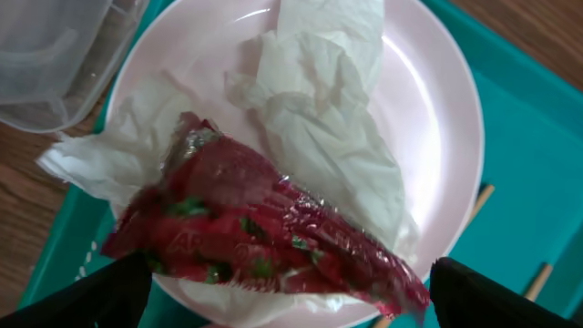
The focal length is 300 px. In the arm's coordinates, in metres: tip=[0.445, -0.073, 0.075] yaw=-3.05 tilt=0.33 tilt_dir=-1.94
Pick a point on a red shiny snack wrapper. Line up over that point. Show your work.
Red shiny snack wrapper: pixel (228, 226)
Where the gripper would land: (282, 246)
Offset right in the image ≈ -0.020 m
Offset up in the image ≈ 0.011 m
Image right, in the arm's axes = (cos(yaw), sin(yaw)) = (cos(-3.05), sin(-3.05)) = (-0.996, -0.091)
Image up, in the arm's axes = (-sin(yaw), cos(yaw)) = (0.091, -0.996)
Move = offset right × image right + offset up × image up = -0.020 × (-0.996, -0.091) + 0.011 × (0.091, -0.996) = (0.021, -0.009) m
New position = tip + move = (0.445, -0.073) + (0.021, -0.009) = (0.466, -0.082) m
Distance to move = √(0.021² + (-0.009)²) = 0.023 m
Lined up to begin with (within 0.02 m)? 0.023 ≥ 0.02, so no
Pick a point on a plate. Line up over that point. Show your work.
Plate: pixel (195, 46)
Where the gripper would land: (282, 246)
Offset right in the image ≈ -0.037 m
Offset up in the image ≈ 0.082 m
Image right, in the arm's axes = (cos(yaw), sin(yaw)) = (cos(-3.05), sin(-3.05)) = (-0.996, -0.091)
Image up, in the arm's axes = (-sin(yaw), cos(yaw)) = (0.091, -0.996)
Move = offset right × image right + offset up × image up = -0.037 × (-0.996, -0.091) + 0.082 × (0.091, -0.996) = (0.044, -0.078) m
New position = tip + move = (0.445, -0.073) + (0.044, -0.078) = (0.489, -0.151) m
Distance to move = √(0.044² + (-0.078)²) = 0.090 m
Lined up to begin with (within 0.02 m)? 0.090 ≥ 0.02, so no
